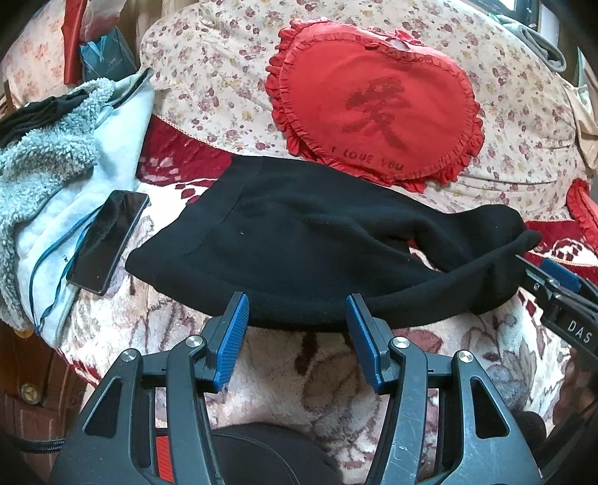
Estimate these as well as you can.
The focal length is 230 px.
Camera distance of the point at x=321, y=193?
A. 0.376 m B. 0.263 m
B
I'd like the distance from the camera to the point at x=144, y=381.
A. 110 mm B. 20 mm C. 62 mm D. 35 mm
C
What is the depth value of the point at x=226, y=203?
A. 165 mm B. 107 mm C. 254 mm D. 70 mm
C
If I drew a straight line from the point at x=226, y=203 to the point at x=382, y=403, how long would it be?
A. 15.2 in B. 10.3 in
B
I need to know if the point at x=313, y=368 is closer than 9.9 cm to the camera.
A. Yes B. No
B
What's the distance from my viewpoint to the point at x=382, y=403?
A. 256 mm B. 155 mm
B
